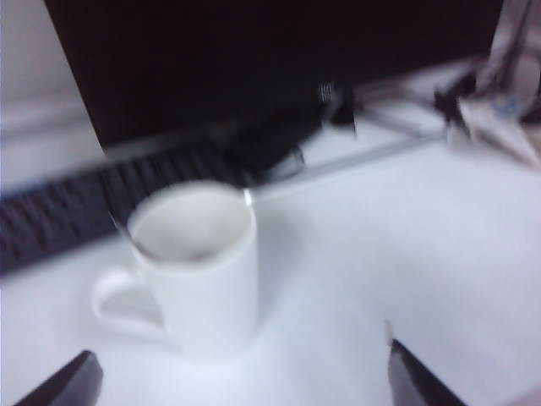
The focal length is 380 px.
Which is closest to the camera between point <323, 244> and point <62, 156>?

Pretty sure it's point <323, 244>.

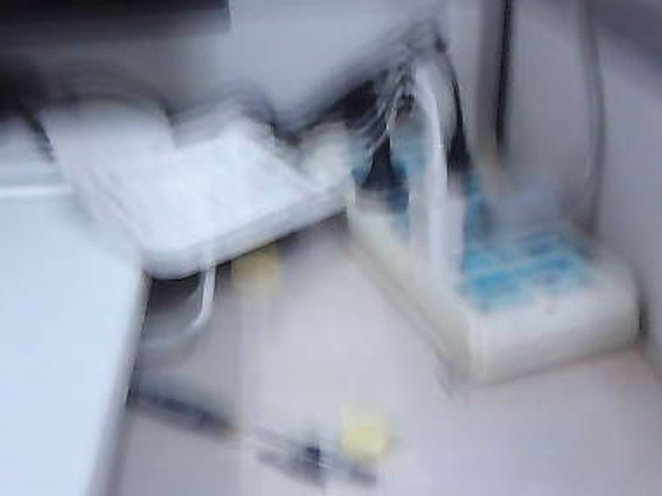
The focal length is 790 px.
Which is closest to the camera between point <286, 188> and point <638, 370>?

Pretty sure it's point <638, 370>.

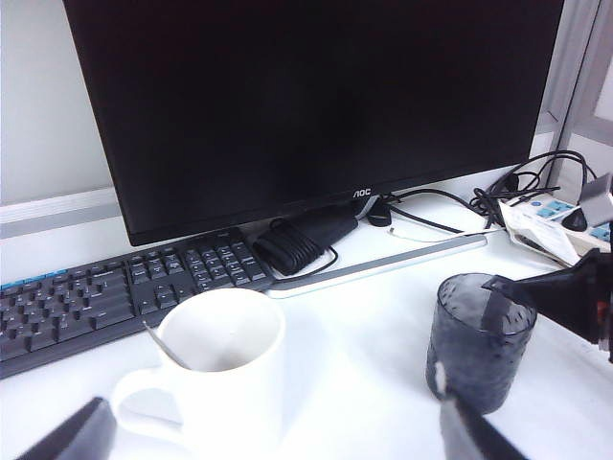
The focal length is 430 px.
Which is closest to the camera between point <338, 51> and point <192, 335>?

Pretty sure it's point <192, 335>.

